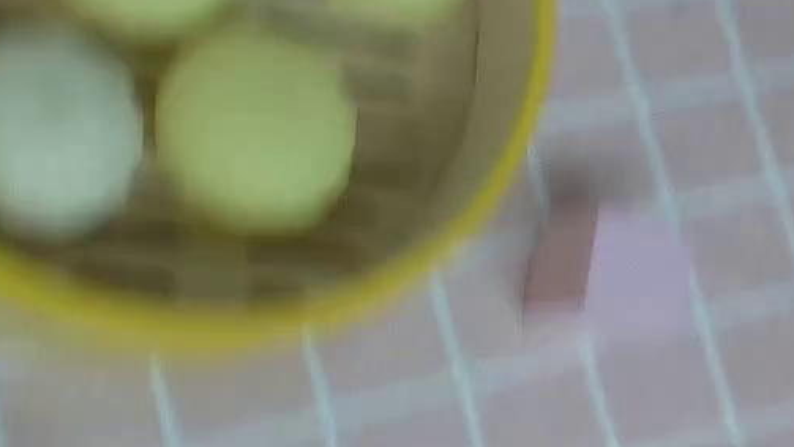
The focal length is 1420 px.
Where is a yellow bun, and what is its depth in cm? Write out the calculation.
Pixel: (253, 122)
Endpoints: (155, 109), (352, 155)
Span in pixels = sqrt((352 - 155)**2 + (155 - 109)**2) = 202 px
Real span ~ 5.0 cm
Distance = focal length * real span / span in pixels = 1420 * 5.0 / 202 = 35.1 cm
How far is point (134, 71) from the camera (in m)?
0.36
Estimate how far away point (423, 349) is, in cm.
41.6
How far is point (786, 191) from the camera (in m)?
0.47
